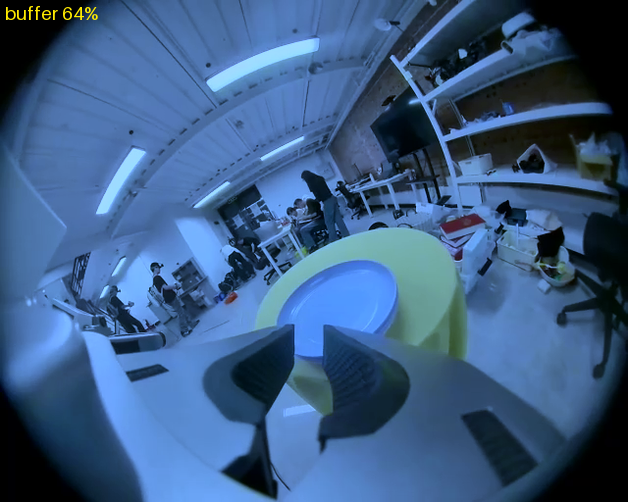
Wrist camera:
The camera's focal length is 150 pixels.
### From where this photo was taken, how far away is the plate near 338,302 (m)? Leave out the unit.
0.31

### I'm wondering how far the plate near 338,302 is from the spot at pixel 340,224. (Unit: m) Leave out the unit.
2.59

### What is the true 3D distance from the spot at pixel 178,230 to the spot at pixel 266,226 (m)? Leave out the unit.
2.60

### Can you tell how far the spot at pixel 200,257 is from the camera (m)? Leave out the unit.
3.32

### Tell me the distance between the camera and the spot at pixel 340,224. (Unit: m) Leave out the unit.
2.75

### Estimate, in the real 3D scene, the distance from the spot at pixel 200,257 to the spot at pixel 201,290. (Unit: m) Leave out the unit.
0.89

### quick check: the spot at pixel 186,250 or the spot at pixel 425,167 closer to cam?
spot at pixel 425,167

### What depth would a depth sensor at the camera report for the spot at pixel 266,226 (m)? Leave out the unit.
2.31

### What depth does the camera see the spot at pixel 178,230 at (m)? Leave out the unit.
2.88

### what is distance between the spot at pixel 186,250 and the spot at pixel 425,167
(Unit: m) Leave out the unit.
5.17

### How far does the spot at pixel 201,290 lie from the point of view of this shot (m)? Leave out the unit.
3.01

